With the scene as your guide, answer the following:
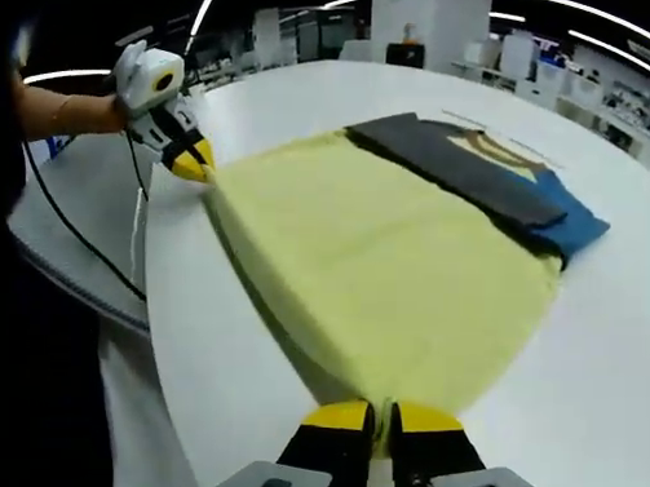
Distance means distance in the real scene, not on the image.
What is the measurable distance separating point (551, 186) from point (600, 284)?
16.1 cm

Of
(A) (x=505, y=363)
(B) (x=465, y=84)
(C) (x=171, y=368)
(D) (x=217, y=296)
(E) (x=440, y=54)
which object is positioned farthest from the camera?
(E) (x=440, y=54)

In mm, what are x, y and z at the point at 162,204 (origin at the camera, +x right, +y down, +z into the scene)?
(-226, -58, 329)

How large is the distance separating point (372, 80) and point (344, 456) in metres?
0.980

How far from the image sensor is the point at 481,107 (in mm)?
545

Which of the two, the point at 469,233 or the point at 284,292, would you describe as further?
the point at 469,233

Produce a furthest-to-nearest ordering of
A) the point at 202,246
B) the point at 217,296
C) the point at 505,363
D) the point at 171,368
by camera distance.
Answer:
the point at 202,246 → the point at 217,296 → the point at 171,368 → the point at 505,363

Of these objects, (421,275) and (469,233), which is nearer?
(421,275)

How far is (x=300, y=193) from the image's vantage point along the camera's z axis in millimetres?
272

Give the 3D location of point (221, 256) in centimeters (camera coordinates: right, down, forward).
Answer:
(-9.2, 0.9, 23.1)

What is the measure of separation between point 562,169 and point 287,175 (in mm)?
417

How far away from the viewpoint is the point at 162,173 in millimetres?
419

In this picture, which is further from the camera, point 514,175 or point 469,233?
point 514,175

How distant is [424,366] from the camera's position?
13.0 cm

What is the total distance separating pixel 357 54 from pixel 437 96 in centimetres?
132.6

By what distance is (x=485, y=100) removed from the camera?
2.038ft

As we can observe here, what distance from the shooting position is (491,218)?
0.725ft

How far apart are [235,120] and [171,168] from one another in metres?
0.360

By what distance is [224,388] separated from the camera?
0.144 metres

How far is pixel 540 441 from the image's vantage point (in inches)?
3.33

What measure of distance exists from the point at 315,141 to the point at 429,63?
2752mm

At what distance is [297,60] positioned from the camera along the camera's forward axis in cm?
492.6

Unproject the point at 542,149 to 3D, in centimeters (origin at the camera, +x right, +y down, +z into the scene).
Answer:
(37.7, -18.9, 36.1)
